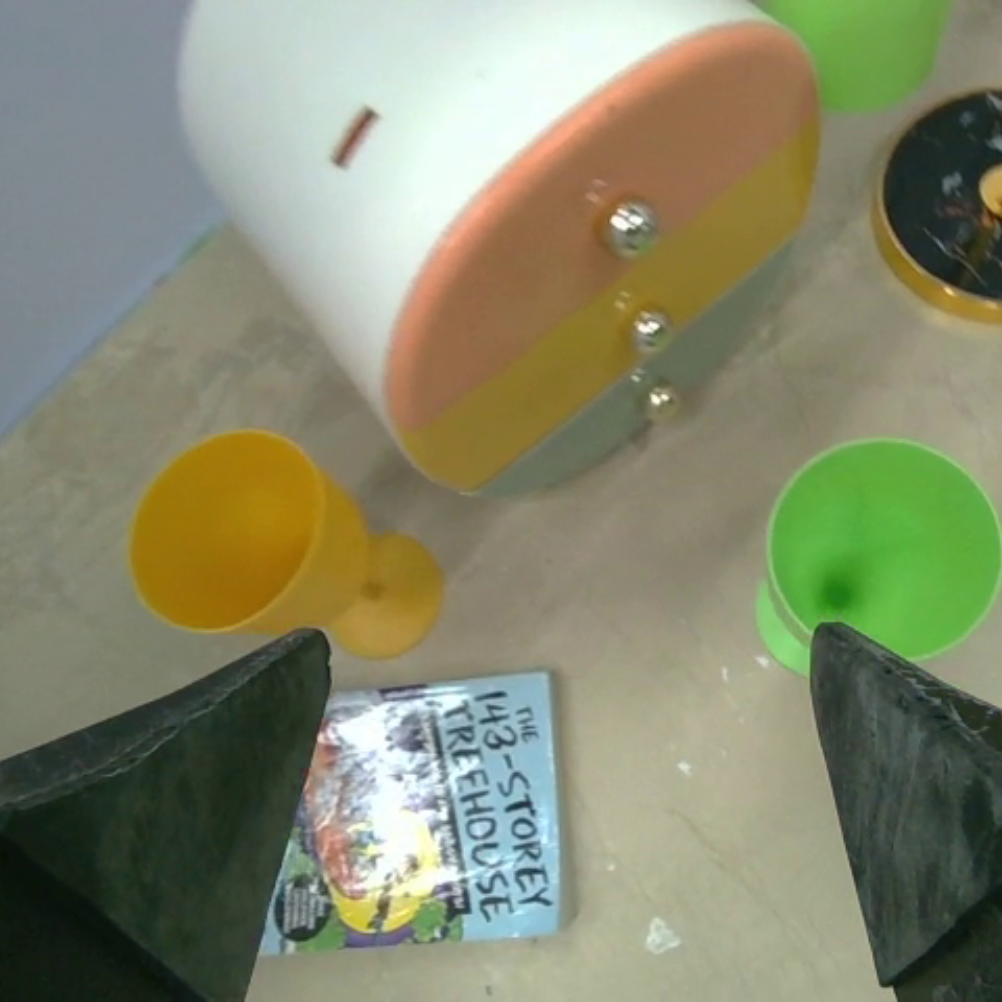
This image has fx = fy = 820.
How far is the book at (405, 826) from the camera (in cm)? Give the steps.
Physical size ≈ 12.8 cm
Opposite edges: (396, 688), (414, 942)
Size in the image = √((414 − 396)² + (942 − 688)²) = 255 px
Depth = focal length × physical size ÷ size in the image = 820 × 12.8 ÷ 255 = 41.2 cm
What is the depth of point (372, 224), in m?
0.272
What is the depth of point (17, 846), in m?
0.069
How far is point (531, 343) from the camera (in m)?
0.320
